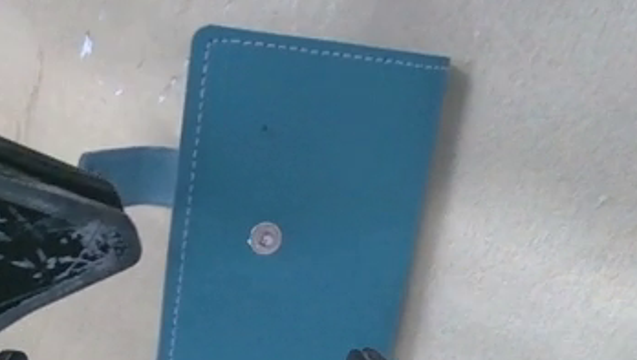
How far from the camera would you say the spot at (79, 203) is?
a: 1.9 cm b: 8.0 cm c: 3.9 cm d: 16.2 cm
d: 16.2 cm
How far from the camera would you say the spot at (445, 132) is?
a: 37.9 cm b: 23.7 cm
b: 23.7 cm
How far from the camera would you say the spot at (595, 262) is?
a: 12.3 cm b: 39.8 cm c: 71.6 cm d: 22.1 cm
d: 22.1 cm
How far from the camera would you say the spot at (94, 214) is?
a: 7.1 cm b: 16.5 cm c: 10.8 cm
b: 16.5 cm
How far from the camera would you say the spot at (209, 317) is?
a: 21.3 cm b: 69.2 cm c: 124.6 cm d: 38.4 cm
a: 21.3 cm
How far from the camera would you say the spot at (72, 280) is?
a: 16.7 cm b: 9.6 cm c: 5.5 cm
a: 16.7 cm
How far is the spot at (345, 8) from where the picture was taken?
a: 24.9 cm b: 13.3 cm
a: 24.9 cm
